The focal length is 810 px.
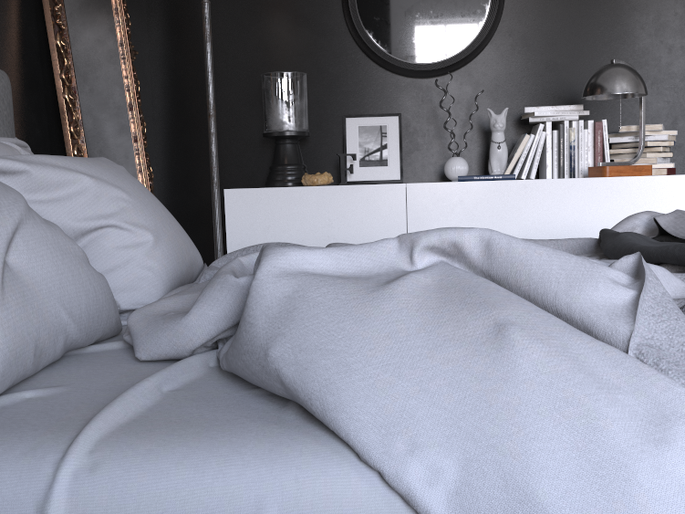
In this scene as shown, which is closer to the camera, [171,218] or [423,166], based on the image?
[171,218]

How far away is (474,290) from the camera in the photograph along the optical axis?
3.88 ft

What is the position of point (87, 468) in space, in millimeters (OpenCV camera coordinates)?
(-311, 258, 992)

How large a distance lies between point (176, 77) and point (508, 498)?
4.24 metres

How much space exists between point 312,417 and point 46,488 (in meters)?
0.34

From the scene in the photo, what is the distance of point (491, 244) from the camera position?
4.16ft

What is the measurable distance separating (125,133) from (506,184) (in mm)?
1886

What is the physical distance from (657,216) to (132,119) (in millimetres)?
2657

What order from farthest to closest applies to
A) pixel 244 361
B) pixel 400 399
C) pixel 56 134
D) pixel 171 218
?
pixel 56 134, pixel 171 218, pixel 244 361, pixel 400 399

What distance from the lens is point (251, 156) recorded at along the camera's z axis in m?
4.77

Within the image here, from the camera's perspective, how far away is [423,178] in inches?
186

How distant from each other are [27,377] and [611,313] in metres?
0.96

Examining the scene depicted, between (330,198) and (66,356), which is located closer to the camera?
(66,356)

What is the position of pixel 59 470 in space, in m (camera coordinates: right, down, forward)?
(-0.34, 0.26, 0.98)

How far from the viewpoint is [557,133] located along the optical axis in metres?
4.33

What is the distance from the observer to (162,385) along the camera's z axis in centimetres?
125

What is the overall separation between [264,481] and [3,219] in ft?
2.28

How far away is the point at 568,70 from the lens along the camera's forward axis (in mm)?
4622

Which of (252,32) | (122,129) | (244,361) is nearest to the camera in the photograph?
(244,361)

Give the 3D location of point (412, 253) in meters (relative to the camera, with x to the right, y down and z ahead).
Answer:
(0.12, -0.01, 1.33)

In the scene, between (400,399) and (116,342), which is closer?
(400,399)

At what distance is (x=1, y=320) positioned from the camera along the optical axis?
121 cm

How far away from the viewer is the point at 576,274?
116 centimetres
